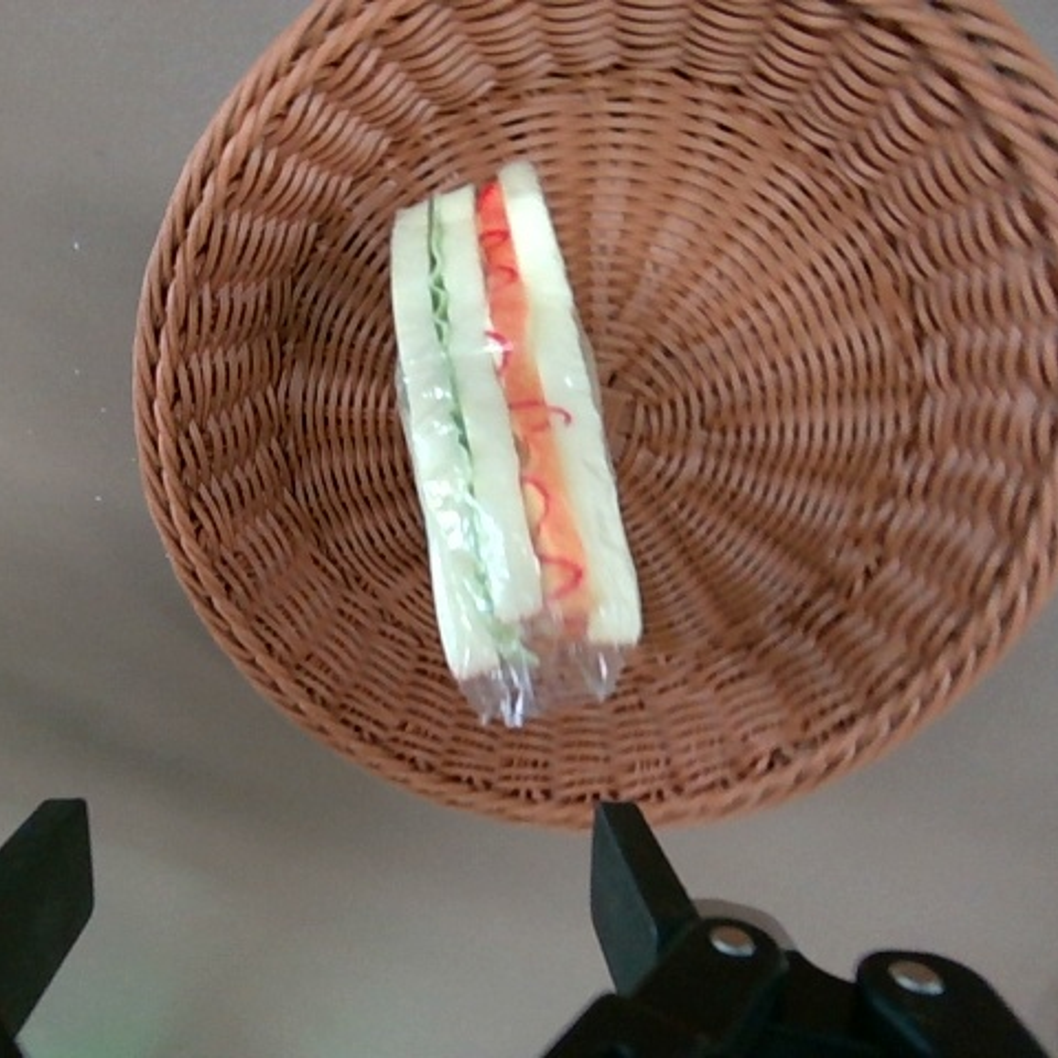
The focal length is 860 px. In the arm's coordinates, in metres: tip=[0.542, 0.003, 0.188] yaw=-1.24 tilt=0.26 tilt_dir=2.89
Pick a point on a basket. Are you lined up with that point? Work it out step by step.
Basket: pixel (829, 208)
Spot straight below the gripper: (443, 502)
Offset right in the image ≈ 0.121 m
Offset up in the image ≈ 0.106 m
Image right, in the arm's axes = (cos(yaw), sin(yaw)) = (cos(-1.24), sin(-1.24)) = (0.325, -0.946)
Image up, in the arm's axes = (-sin(yaw), cos(yaw)) = (0.946, 0.325)
Move = offset right * image right + offset up * image up = 0.121 * (0.325, -0.946) + 0.106 * (0.946, 0.325) = (0.140, -0.080) m
Goal = tip + move = (0.542, 0.003) + (0.140, -0.080) = (0.682, -0.077) m
Length of the move = sqrt(0.140^2 + (-0.080)^2) = 0.161 m
Lined up (within 0.02 m)? 0.161 >= 0.02, so no
